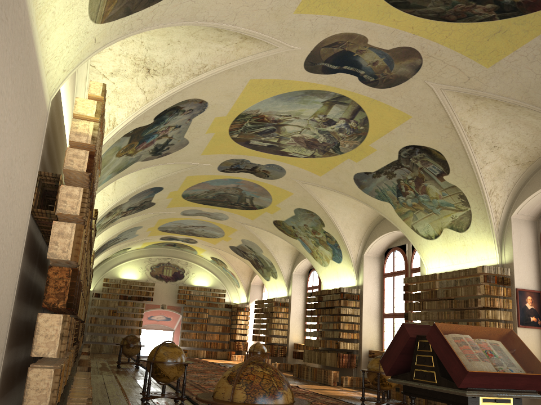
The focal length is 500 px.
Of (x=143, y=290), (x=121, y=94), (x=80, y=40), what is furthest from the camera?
(x=143, y=290)

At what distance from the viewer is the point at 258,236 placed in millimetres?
26493

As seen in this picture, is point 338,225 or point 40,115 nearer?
point 40,115

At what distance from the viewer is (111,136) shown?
1037 centimetres

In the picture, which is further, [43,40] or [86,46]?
[86,46]

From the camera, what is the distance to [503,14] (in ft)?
28.9

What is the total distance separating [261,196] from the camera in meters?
20.9

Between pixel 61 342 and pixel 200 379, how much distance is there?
12950 millimetres

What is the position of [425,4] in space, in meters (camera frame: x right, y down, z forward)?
(2.72, -3.47, 8.86)

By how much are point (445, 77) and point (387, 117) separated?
7.38 ft

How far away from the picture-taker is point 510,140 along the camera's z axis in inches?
484

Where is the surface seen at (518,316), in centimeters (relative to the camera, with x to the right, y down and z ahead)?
(637, 295, 1282)

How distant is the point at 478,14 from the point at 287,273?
67.6 ft

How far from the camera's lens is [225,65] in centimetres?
1017

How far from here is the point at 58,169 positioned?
8.85 meters

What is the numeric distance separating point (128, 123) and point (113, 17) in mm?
4487

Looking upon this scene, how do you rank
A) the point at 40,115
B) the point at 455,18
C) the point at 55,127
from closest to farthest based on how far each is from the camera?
the point at 40,115 → the point at 55,127 → the point at 455,18

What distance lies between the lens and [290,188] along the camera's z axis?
19.2 meters

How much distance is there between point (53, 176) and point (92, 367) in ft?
54.8

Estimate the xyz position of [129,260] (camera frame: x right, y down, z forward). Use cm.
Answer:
(-981, 403, 3473)

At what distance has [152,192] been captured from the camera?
19110mm

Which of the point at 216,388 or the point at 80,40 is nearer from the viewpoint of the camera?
the point at 216,388

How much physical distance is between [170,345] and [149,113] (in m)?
5.30
